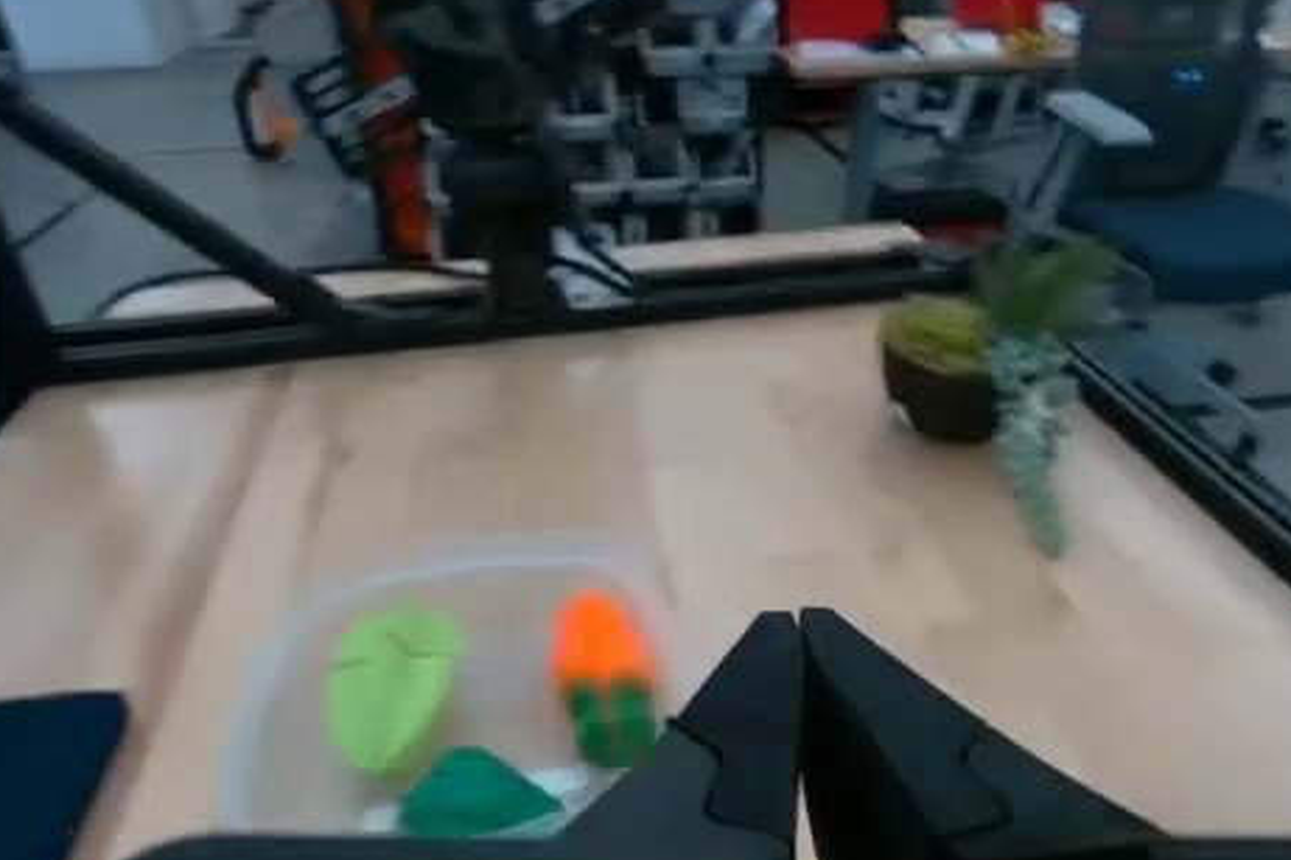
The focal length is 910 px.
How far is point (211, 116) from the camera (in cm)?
382.5
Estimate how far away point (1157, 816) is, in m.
0.341
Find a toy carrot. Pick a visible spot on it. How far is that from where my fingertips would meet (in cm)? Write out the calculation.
Where the fingertips would meet: at (792, 646), depth ≈ 10.9 cm
Toy carrot: at (603, 665), depth ≈ 36.2 cm
Ahead = object depth − fingertip depth = 36.2 − 10.9 = 25.3 cm
Right of the fingertips ≈ -5.1 cm
Down from the fingertips ≈ 5.1 cm
Total distance = √(ahead² + right² + down²) = √(25.3² + (-5.1)² + 5.1²) = 26.3 cm
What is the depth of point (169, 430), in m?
0.600
